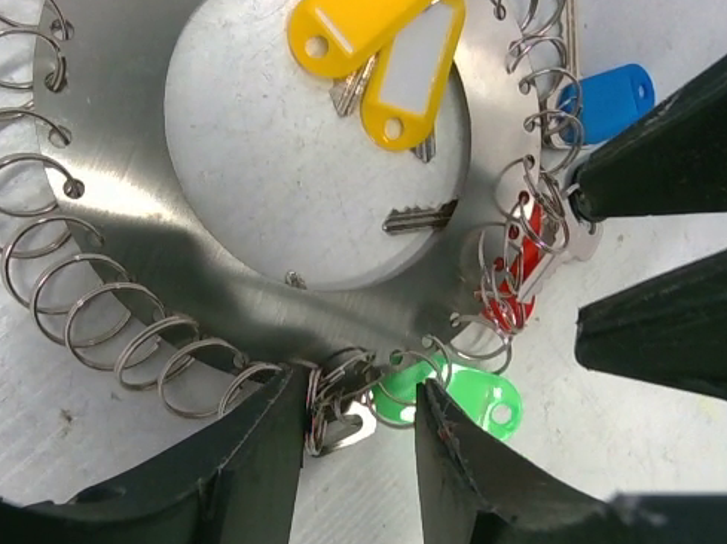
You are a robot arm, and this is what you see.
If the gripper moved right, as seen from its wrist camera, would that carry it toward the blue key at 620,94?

yes

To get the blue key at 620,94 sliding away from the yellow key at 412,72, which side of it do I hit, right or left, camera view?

left

